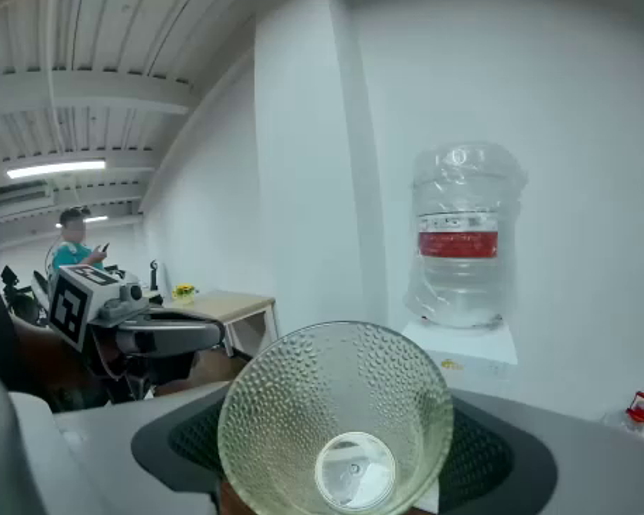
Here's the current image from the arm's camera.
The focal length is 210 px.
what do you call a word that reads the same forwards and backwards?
a palindrome

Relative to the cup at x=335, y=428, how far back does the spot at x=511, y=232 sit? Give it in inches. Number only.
12

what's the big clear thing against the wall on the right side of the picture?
It's a large clear plastic water jug, the kind used on a water dispenser.

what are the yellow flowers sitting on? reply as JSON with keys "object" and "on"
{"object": "yellow flowers", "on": "table"}

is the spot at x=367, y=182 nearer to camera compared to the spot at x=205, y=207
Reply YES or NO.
YES

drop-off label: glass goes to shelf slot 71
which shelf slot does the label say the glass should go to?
The label says the glass goes to shelf slot 71.

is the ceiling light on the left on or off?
The ceiling light on the left is on.

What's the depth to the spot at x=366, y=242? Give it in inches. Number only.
32

